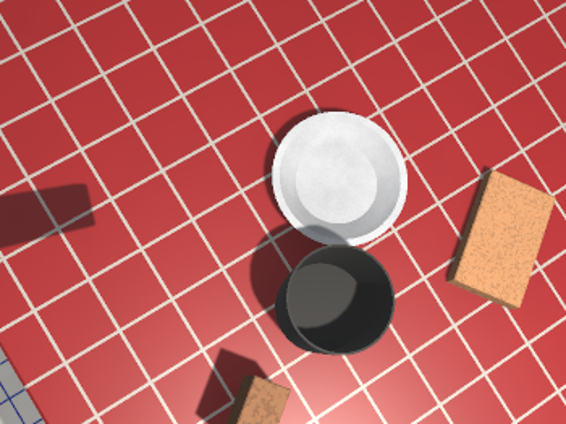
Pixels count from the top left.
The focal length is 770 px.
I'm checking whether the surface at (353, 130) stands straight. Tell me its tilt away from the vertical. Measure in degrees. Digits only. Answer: 46
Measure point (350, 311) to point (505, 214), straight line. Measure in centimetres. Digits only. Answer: 11.8
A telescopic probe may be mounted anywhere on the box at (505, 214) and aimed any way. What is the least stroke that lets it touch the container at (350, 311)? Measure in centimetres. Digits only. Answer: 5.6
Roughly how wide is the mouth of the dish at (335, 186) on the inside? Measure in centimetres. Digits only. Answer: 7.7
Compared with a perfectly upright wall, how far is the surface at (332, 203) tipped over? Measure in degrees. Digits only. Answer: 90
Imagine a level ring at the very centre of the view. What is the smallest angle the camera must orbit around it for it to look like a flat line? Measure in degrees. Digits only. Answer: 76
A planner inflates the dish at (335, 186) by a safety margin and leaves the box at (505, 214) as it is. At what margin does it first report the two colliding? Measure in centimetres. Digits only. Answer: 4.7
